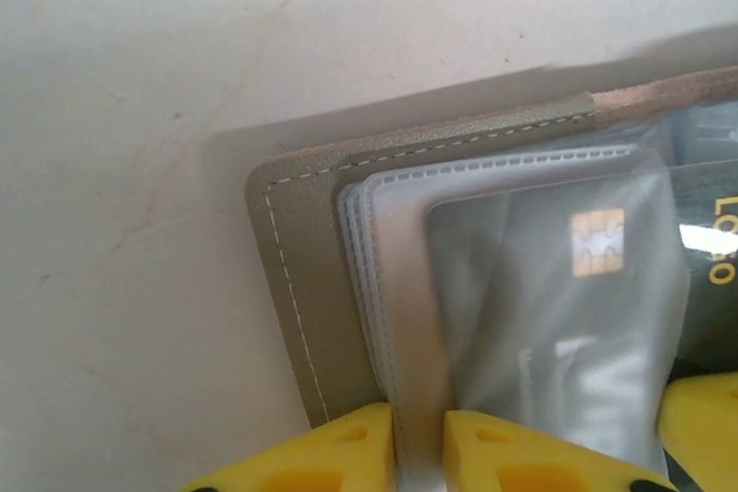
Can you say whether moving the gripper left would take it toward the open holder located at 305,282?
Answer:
Yes
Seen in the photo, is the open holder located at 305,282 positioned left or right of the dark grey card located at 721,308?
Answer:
Left
